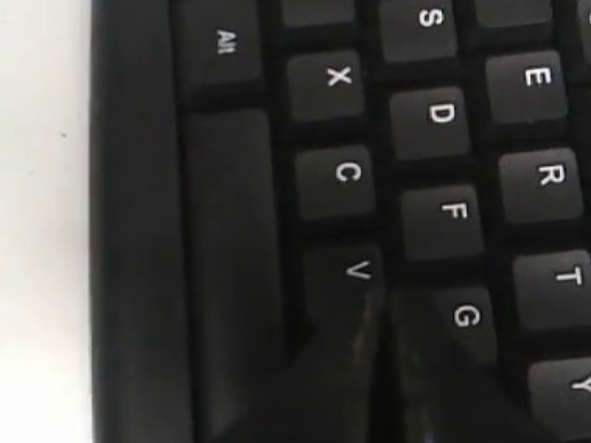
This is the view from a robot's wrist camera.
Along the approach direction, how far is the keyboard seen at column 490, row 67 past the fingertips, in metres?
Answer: Still 0.043 m.
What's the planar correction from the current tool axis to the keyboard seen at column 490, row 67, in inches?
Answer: To center the keyboard seen at column 490, row 67 on the tool axis, the gripper moves 0.8 in to the right and 1.6 in up.
